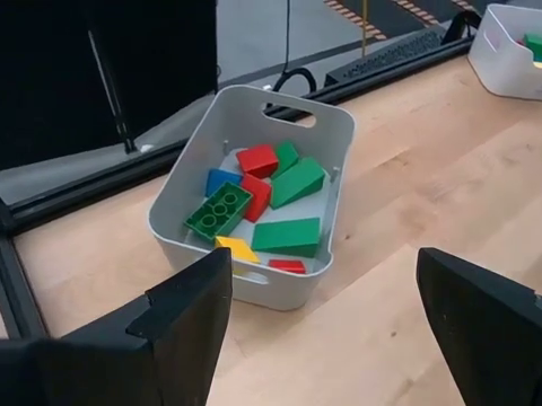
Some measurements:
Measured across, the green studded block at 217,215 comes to 40 millimetres.
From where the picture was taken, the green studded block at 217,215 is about 344 millimetres away.
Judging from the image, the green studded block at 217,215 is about 65 millimetres long.
